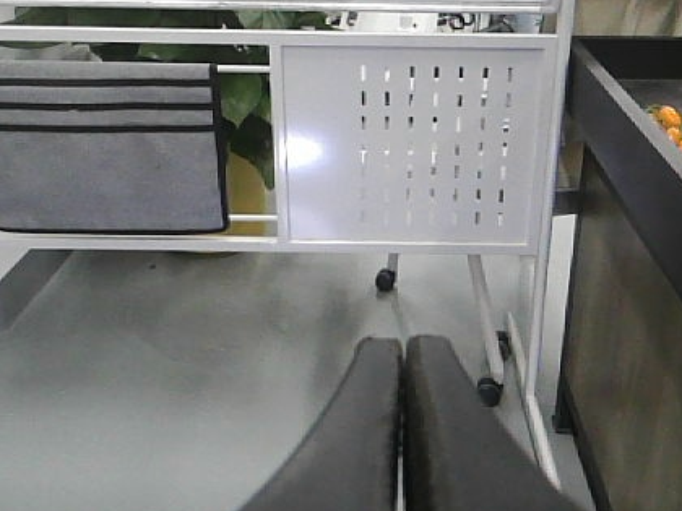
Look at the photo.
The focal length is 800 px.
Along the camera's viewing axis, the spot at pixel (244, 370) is 1.77 m out.
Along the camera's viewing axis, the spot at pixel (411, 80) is 1.26 m out.
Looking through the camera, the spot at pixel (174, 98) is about 1.28 m away.
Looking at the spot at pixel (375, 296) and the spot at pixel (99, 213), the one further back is the spot at pixel (375, 296).
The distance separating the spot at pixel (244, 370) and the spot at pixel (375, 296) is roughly 0.43 m.
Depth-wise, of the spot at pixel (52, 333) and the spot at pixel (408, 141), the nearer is the spot at pixel (408, 141).
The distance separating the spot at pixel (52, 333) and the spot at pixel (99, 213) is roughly 0.65 m.
